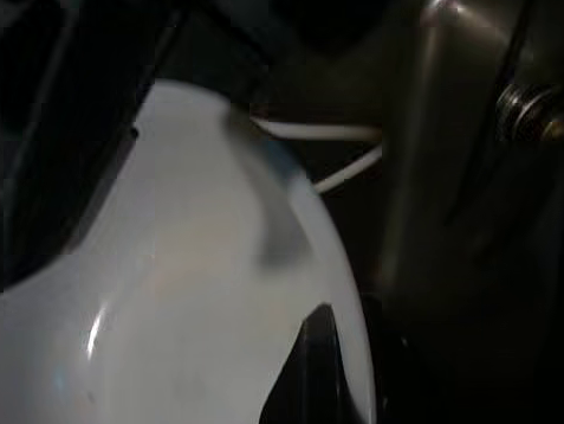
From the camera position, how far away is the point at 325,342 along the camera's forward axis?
0.077 metres

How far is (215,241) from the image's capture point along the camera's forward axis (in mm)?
135

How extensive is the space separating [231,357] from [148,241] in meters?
0.046

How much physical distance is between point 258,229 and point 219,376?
4.3 centimetres

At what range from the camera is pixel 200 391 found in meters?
0.136

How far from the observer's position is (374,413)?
0.069 metres

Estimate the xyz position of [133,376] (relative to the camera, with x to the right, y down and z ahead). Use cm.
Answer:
(-5.0, 5.5, 16.2)

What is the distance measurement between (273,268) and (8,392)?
11.6 cm

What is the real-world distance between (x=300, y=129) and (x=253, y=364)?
25.4cm

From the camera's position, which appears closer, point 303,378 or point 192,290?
point 303,378

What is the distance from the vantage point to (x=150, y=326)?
15.6cm

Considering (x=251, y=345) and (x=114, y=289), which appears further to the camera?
(x=114, y=289)

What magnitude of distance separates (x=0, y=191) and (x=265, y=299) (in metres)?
0.071

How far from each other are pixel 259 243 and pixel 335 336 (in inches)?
1.99

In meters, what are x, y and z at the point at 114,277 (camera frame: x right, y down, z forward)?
(-0.055, 0.022, 0.161)

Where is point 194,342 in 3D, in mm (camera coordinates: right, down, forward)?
(-25, 38, 139)

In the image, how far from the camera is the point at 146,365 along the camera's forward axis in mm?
158

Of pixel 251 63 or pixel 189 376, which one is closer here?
pixel 189 376

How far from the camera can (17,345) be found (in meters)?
0.165

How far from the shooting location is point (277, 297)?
4.79 inches

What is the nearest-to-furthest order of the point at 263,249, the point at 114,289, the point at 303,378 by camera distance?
1. the point at 303,378
2. the point at 263,249
3. the point at 114,289

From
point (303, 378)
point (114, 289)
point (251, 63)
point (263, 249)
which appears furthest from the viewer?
point (251, 63)

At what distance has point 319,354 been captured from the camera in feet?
0.248
